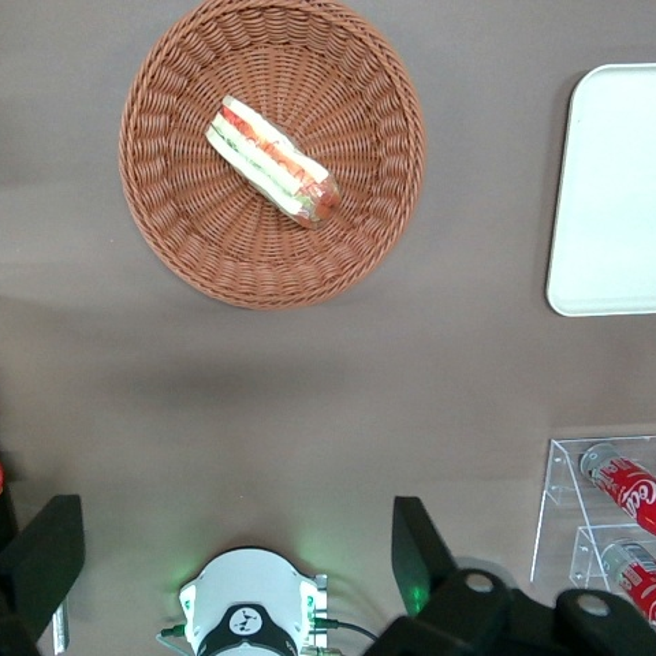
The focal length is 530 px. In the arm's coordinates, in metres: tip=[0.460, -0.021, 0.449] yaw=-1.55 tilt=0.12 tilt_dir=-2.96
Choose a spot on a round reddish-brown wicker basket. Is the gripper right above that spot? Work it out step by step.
Round reddish-brown wicker basket: at (197, 233)
Spot straight below the gripper: (259, 273)
Gap right in the image ≈ -0.066 m
Gap up in the image ≈ 0.042 m
Image right, in the arm's axes = (cos(yaw), sin(yaw)) = (cos(-1.55), sin(-1.55)) = (0.021, -1.000)
Image up, in the arm's axes = (-sin(yaw), cos(yaw)) = (1.000, 0.021)
Move = gap right · image right + gap up · image up = -0.066 · (0.021, -1.000) + 0.042 · (1.000, 0.021) = (0.041, 0.067) m
Goal = tip + move = (0.460, -0.021) + (0.041, 0.067) = (0.501, 0.046) m
Distance to move = √(0.041² + 0.067²) = 0.079 m
Lined up (within 0.02 m)? 0.079 ≥ 0.02, so no
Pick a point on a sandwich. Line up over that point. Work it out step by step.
Sandwich: at (269, 160)
Spot straight below the gripper: (259, 273)
Gap right in the image ≈ 0.012 m
Gap up in the image ≈ 0.113 m
Image right, in the arm's axes = (cos(yaw), sin(yaw)) = (cos(-1.55), sin(-1.55)) = (0.021, -1.000)
Image up, in the arm's axes = (-sin(yaw), cos(yaw)) = (1.000, 0.021)
Move = gap right · image right + gap up · image up = 0.012 · (0.021, -1.000) + 0.113 · (1.000, 0.021) = (0.113, -0.010) m
Goal = tip + move = (0.460, -0.021) + (0.113, -0.010) = (0.573, -0.031) m
Distance to move = √(0.113² + (-0.010)²) = 0.113 m
Already lined up (within 0.02 m)? 0.113 ≥ 0.02, so no
